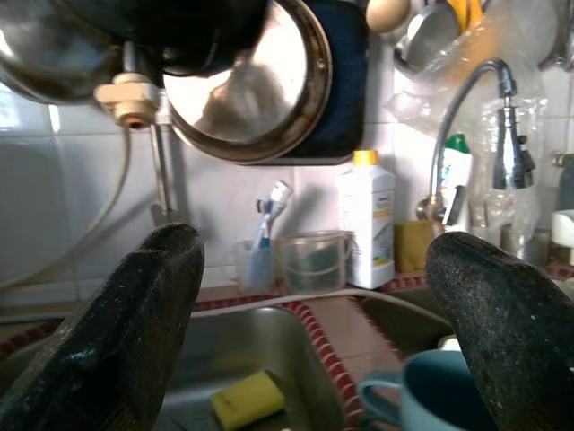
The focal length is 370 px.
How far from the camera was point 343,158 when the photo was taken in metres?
0.621

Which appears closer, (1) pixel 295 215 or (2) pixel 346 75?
(2) pixel 346 75

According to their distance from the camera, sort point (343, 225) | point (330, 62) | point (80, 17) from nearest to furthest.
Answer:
point (80, 17) < point (330, 62) < point (343, 225)

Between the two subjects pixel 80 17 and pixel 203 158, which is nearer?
pixel 80 17

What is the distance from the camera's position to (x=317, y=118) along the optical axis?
561mm

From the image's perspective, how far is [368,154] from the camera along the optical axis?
58.1 cm

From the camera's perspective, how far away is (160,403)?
0.076 m

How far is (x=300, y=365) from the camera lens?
1.697 feet

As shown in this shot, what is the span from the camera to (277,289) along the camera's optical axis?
592 millimetres

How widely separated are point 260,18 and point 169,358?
52.6cm

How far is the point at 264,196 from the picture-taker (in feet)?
2.076

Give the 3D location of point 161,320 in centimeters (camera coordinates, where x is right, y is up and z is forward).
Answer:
(-2.5, -2.1, 7.2)

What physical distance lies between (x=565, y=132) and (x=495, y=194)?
0.286 meters

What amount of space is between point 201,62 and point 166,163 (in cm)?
17.3

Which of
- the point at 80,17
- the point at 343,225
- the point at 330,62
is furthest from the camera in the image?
the point at 343,225

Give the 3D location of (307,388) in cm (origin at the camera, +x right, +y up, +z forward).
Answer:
(2.5, -23.4, 48.1)

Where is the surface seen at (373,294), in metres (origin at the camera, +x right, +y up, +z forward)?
(0.137, -0.131, 0.580)

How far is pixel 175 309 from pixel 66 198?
0.591 m

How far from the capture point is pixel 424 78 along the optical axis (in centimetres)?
59.5

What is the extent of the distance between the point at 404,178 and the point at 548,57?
357 millimetres

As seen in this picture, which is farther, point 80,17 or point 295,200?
point 295,200

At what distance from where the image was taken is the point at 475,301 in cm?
7.8

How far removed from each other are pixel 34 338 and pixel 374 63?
0.681 metres
